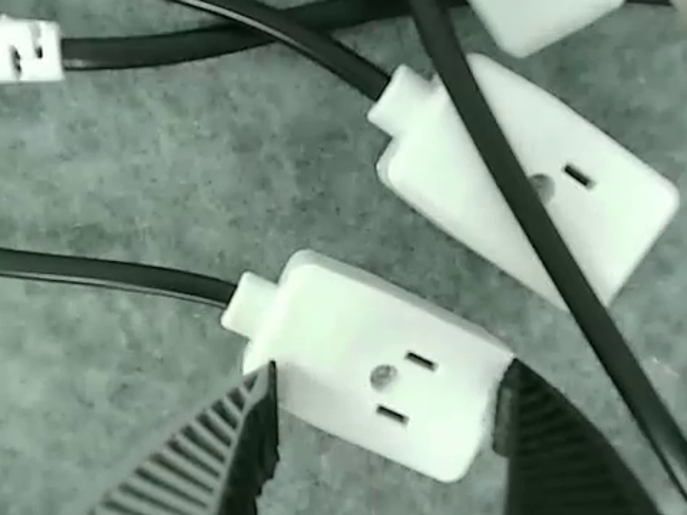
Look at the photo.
Which one is more in the foreground, the spot at pixel (53, 372) or the spot at pixel (432, 6)?
The spot at pixel (432, 6).

Is the spot at pixel (661, 0) at less than 280 mm from the camera? True or false?
True.

From the camera, how far is the spot at pixel (591, 65)? I need it in mm. A rough figure will do.
Around 132 mm.

Give me the depth of the spot at pixel (583, 171). I need it in mm. A rough figure will do.
Around 115 mm.

